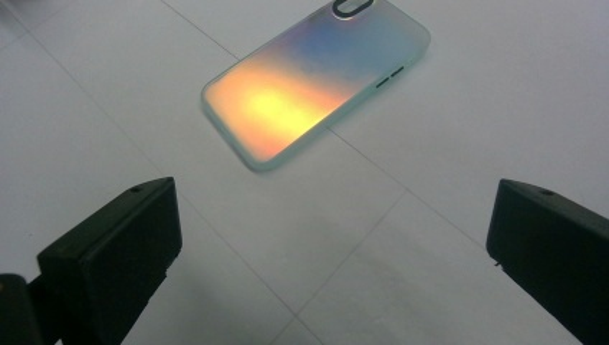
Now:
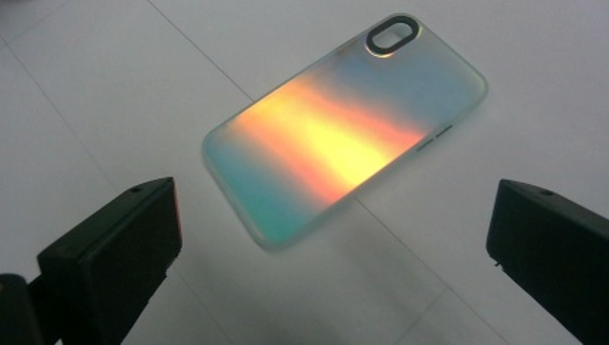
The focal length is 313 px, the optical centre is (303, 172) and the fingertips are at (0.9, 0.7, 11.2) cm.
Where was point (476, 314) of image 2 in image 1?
[430, 208]
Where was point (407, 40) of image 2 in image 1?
[365, 6]
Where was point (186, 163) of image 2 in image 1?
[188, 113]
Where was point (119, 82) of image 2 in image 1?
[128, 55]
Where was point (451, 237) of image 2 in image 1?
[408, 153]
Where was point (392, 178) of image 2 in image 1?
[358, 112]
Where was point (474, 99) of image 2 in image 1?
[420, 47]
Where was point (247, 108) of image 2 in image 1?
[235, 65]
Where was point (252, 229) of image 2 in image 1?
[245, 156]
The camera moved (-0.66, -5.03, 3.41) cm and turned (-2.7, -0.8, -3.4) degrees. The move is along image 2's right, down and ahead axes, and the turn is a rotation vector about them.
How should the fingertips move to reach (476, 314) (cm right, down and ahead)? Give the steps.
Match in image 1: (430, 208)
Lens distortion: small
Corrected for the turn = (430, 208) rotated by (2.7, 0.8, 3.4) degrees = (433, 201)
Shift in y = 201 - 314 = -113 px
Pixels from centre = 201 - 172 = 29 px
Depth = (focal length × move down - pixels from centre × move ahead) / shift = (313 × (-5.03) - 29 × 3.41) / (-113) = (-1574.39 - 98.89) / (-113) = -1673.28 / (-113) = 14.8 cm
Right of the camera = (x - centre x) × depth / focal length = (476 - 303) × 14.8 / 313 = 8.2 cm
Down from the camera = (y - centre y) × depth / focal length = (314 - 172) × 14.8 / 313 = 6.7 cm
Offset = (right, down, depth) - fingertips = (8.2, 6.7, 14.8) - (0.9, 0.7, 11.2) = (7.3, 6.0, 3.6) cm
Is that point where the fingertips would close? no
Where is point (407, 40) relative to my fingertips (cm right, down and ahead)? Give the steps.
Match in image 1: (365, 6)
Lens distortion: small
Corrected for the turn = (365, 6) rotated by (2.7, 0.8, 3.4) degrees = (382, -10)
Shift in y = -10 - 40 = -50 px
Pixels from centre = -10 - 172 = -182 px
Depth = (focal length × move down - pixels from centre × move ahead) / shift = (313 × (-5.03) - (-182) × 3.41) / (-50) = (-1574.39 - (-620.62)) / (-50) = -953.77 / (-50) = 19.1 cm
Right of the camera = (x - centre x) × depth / focal length = (407 - 303) × 19.1 / 313 = 6.3 cm
Down from the camera = (y - centre y) × depth / focal length = (40 - 172) × 19.1 / 313 = -8.1 cm
Offset = (right, down, depth) - fingertips = (6.3, -8.1, 19.1) - (0.9, 0.7, 11.2) = (5.4, -8.8, 7.9) cm
Is that point where the fingertips would close? no
